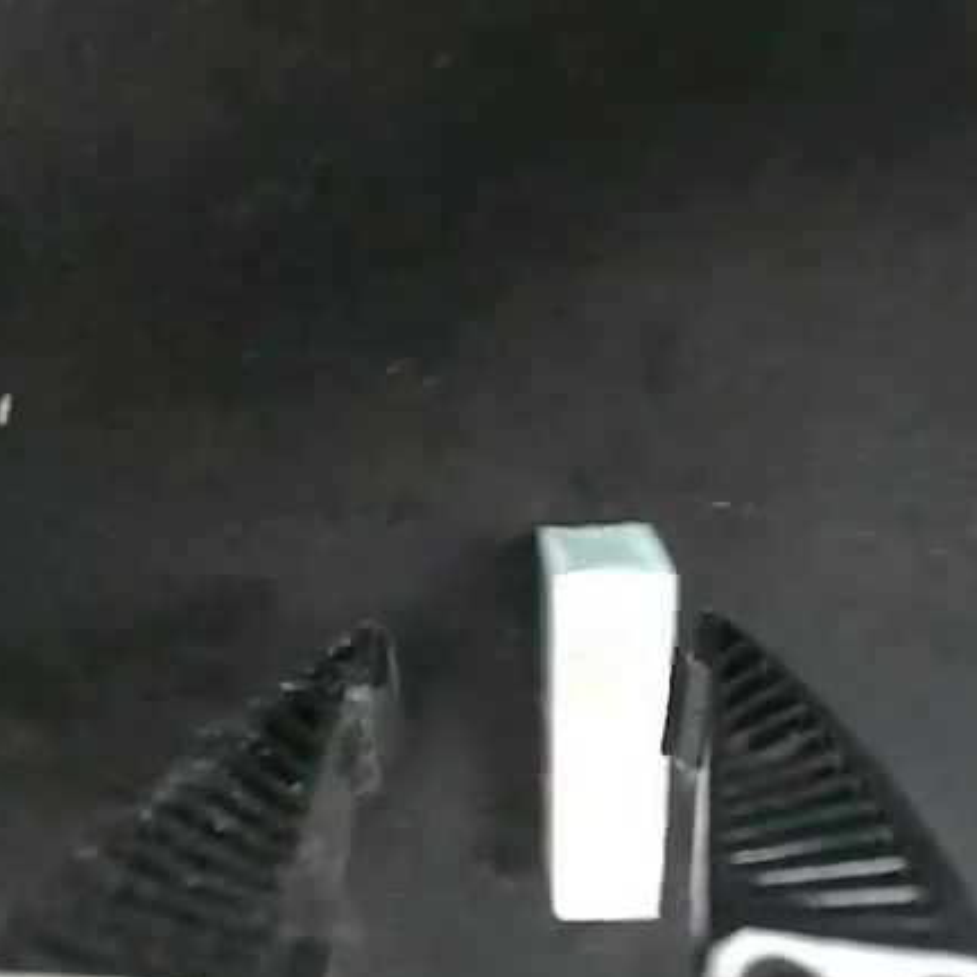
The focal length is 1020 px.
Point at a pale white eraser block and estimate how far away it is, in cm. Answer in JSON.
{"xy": [607, 720], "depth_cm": 14.5}
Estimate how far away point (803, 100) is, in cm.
13.2
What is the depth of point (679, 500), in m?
0.15
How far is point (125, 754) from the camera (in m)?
0.16
